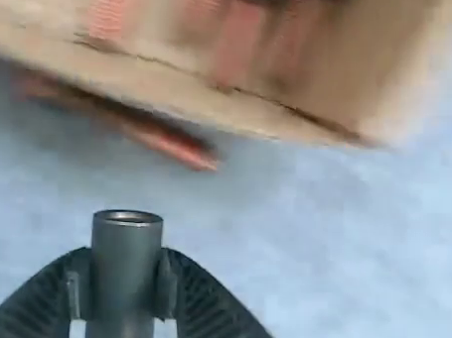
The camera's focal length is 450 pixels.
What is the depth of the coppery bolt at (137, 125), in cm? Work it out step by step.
Actual size ≈ 8.0 cm
Edges: (16, 72), (217, 160)
Size in pixels = sqrt((217 - 16)^2 + (160 - 72)^2) = 219 px
Depth = focal length * actual size / size in pixels = 450 * 8.0 / 219 = 16.4 cm
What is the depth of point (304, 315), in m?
0.178
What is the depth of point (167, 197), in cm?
16.9
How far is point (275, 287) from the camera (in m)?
0.175
